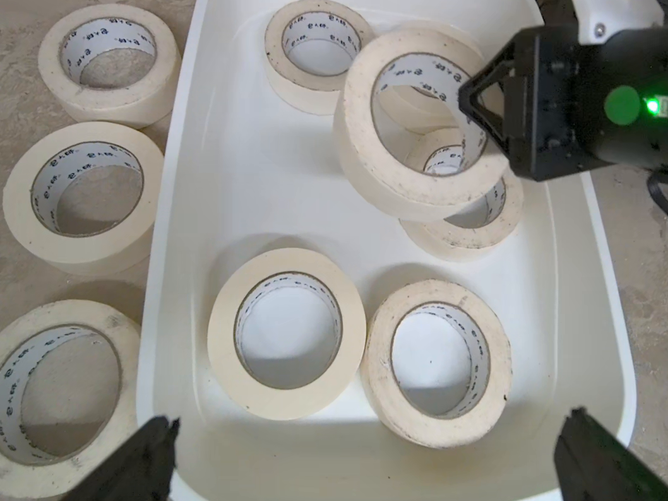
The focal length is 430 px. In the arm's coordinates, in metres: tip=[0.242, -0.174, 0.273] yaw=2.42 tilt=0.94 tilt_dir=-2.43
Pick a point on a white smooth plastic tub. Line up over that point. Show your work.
White smooth plastic tub: pixel (319, 477)
Where the gripper would land: (313, 432)
Offset right in the image ~ 0.004 m
Offset up in the image ~ -0.027 m
Image right, in the arm's axes = (cos(yaw), sin(yaw)) = (cos(2.42), sin(2.42)) = (-0.751, 0.661)
Image up, in the arm's axes = (-sin(yaw), cos(yaw)) = (-0.661, -0.751)
Move = offset right * image right + offset up * image up = 0.004 * (-0.751, 0.661) + (-0.027) * (-0.661, -0.751) = (0.015, 0.023) m
Target = tip + move = (0.242, -0.174) + (0.015, 0.023) = (0.257, -0.151) m
Length of the move = sqrt(0.015**2 + 0.023**2) = 0.027 m
Lined up before the move (within 0.02 m)? 0.027 >= 0.02, so no
